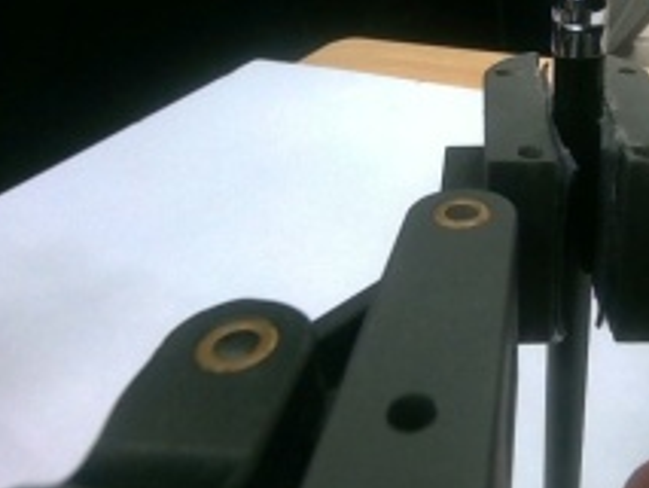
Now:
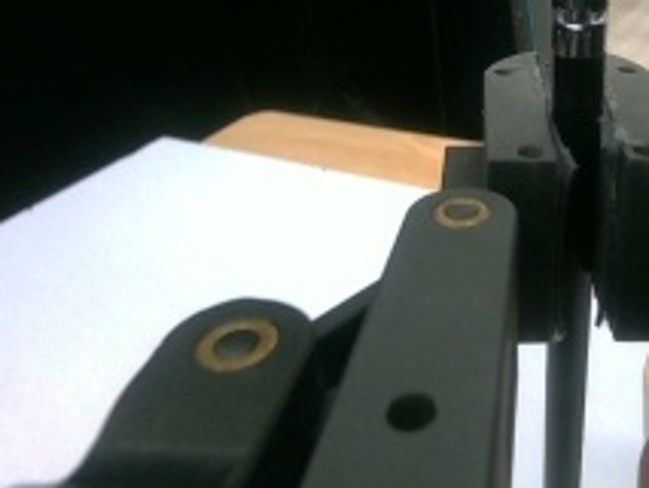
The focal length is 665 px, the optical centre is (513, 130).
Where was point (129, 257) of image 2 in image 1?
[240, 161]
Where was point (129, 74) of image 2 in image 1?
[203, 20]
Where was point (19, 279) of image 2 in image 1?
[139, 180]
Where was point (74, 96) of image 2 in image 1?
[153, 40]
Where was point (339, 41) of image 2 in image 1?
out of view
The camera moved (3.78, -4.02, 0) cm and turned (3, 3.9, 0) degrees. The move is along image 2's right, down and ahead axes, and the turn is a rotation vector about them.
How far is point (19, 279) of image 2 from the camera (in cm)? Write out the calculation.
Match in image 1: (139, 180)
Lens distortion: small
Without the rotation = (139, 180) rotated by (-3, -3.9, 0) degrees = (75, 218)
Parallax in y = 218 - 279 = -61 px
Pixels from centre = 218 - 130 = 88 px
Depth = (focal length * move down - pixels from centre * move ahead) / parallax = (665 * (-4.02) - 88 * 0) / (-61) = (-2673.3 - 0) / (-61) = -2673.3 / (-61) = 43.8 cm
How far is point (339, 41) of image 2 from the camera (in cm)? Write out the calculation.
Match in image 1: out of view, so can't triangulate
Depth: about 157.3 cm
